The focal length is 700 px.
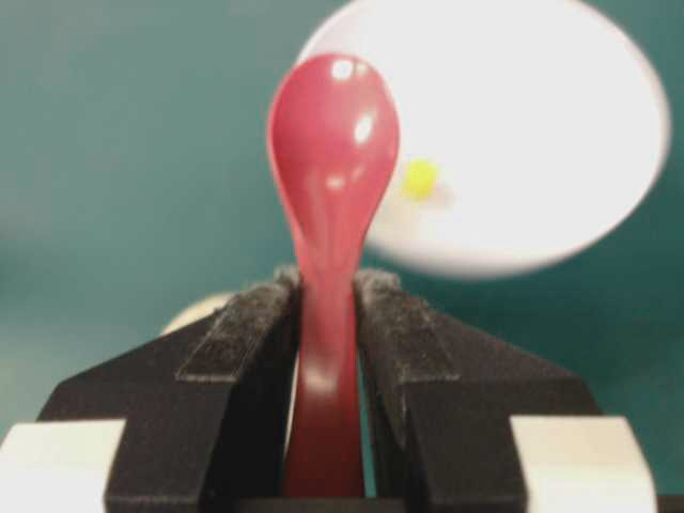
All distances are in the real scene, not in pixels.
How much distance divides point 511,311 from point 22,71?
0.30m

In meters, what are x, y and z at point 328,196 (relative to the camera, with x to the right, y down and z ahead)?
(-0.002, -0.019, 0.187)

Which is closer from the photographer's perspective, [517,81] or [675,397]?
[675,397]

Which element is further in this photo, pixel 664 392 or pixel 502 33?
pixel 502 33

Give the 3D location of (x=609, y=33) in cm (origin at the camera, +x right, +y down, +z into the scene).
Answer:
(12.2, -10.4, 31.0)

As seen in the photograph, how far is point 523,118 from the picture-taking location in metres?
0.35

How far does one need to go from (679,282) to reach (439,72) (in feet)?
0.51

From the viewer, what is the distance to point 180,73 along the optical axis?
39.7 cm

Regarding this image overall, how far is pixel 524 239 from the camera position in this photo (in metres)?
0.31

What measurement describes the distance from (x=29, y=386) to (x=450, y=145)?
226 mm

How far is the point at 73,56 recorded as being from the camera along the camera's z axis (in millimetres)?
404

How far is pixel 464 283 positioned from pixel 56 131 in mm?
231

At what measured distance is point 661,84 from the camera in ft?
1.28

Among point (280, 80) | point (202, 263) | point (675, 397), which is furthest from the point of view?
point (280, 80)

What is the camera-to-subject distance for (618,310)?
31.9 centimetres

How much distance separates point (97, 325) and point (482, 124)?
212mm

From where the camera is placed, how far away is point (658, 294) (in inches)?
12.71

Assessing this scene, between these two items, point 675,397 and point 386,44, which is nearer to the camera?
point 675,397

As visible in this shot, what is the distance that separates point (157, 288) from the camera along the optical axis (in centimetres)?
32.6

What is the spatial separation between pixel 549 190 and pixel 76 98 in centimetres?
25.9

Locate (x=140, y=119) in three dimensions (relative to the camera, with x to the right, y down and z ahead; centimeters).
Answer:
(-10.7, -8.0, 37.9)

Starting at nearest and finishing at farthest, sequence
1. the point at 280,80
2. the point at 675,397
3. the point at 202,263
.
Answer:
the point at 675,397, the point at 202,263, the point at 280,80

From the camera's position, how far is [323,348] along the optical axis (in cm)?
16.0
